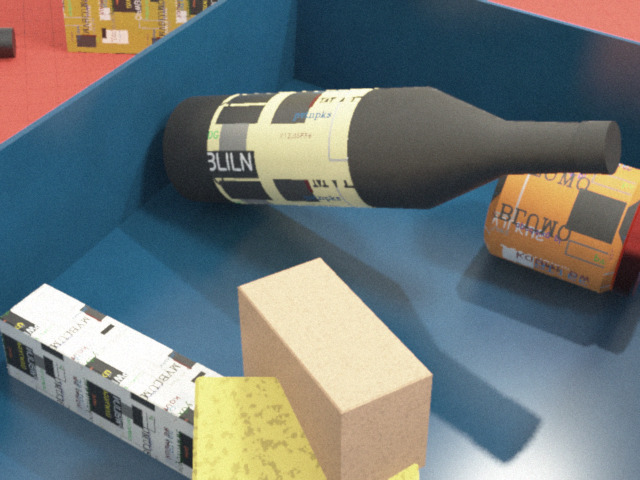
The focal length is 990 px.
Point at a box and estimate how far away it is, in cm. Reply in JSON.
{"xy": [337, 372], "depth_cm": 43.6}
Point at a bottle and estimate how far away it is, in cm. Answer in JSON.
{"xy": [365, 148], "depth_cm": 59.8}
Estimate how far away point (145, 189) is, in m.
0.72
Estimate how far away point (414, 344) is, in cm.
62.6
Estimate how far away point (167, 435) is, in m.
0.52
